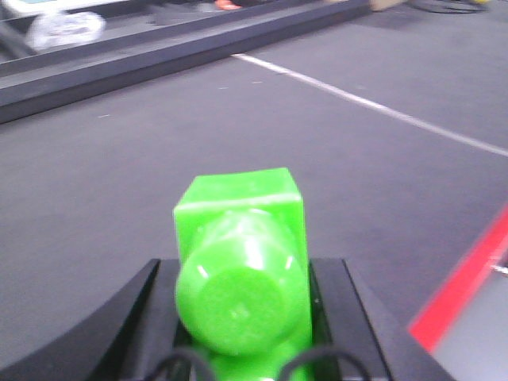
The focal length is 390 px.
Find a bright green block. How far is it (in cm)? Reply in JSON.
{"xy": [244, 303], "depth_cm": 8.9}
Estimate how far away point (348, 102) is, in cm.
97.3
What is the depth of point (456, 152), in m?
0.778
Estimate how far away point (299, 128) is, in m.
0.874
